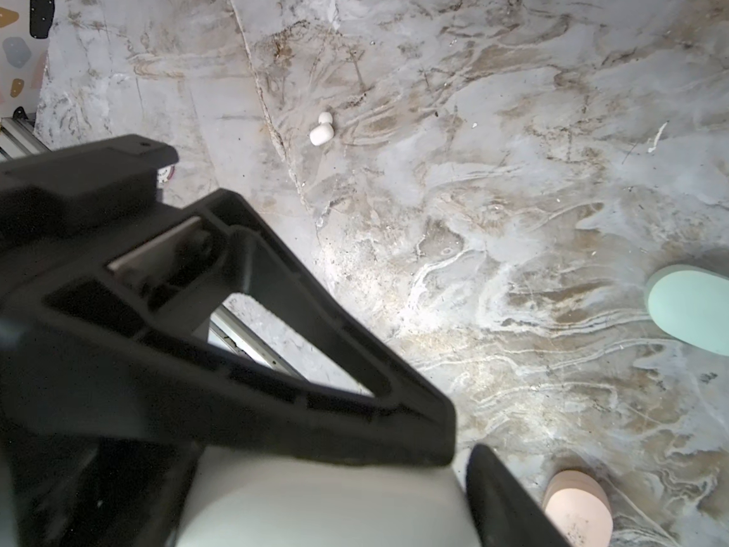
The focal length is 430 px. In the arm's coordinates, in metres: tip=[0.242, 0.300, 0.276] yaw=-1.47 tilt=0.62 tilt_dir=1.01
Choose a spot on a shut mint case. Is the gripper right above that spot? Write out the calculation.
Shut mint case: pixel (710, 313)
Spot straight below the gripper: (328, 469)
Error right in the image ≈ 0.118 m
Error up in the image ≈ -0.013 m, after correcting for the viewing angle (in raw pixels, the point is above the landing spot)
Image right, in the arm's axes = (cos(yaw), sin(yaw)) = (cos(-1.47), sin(-1.47)) = (0.101, -0.995)
Image up, in the arm's axes = (-sin(yaw), cos(yaw)) = (0.995, 0.101)
Move = error right × image right + error up × image up = 0.118 × (0.101, -0.995) + (-0.013) × (0.995, 0.101) = (-0.001, -0.119) m
New position = tip + move = (0.242, 0.300) + (-0.001, -0.119) = (0.241, 0.181) m
Distance to move = √((-0.001)² + (-0.119)²) = 0.119 m
Lined up (within 0.02 m)? 0.119 ≥ 0.02, so no
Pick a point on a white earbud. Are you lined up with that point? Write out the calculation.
White earbud: pixel (320, 129)
Spot straight below the gripper: (328, 469)
Error right in the image ≈ -0.146 m
Error up in the image ≈ 0.100 m
Image right, in the arm's axes = (cos(yaw), sin(yaw)) = (cos(-1.47), sin(-1.47)) = (0.101, -0.995)
Image up, in the arm's axes = (-sin(yaw), cos(yaw)) = (0.995, 0.101)
Move = error right × image right + error up × image up = -0.146 × (0.101, -0.995) + 0.100 × (0.995, 0.101) = (0.085, 0.155) m
New position = tip + move = (0.242, 0.300) + (0.085, 0.155) = (0.327, 0.455) m
Distance to move = √(0.085² + 0.155²) = 0.177 m
Lined up (within 0.02 m)? 0.177 ≥ 0.02, so no
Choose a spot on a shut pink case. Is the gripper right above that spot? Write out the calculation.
Shut pink case: pixel (580, 513)
Spot straight below the gripper: (328, 469)
Error right in the image ≈ 0.060 m
Error up in the image ≈ -0.153 m
Image right, in the arm's axes = (cos(yaw), sin(yaw)) = (cos(-1.47), sin(-1.47)) = (0.101, -0.995)
Image up, in the arm's axes = (-sin(yaw), cos(yaw)) = (0.995, 0.101)
Move = error right × image right + error up × image up = 0.060 × (0.101, -0.995) + (-0.153) × (0.995, 0.101) = (-0.146, -0.075) m
New position = tip + move = (0.242, 0.300) + (-0.146, -0.075) = (0.096, 0.225) m
Distance to move = √((-0.146)² + (-0.075)²) = 0.164 m
Lined up (within 0.02 m)? 0.164 ≥ 0.02, so no
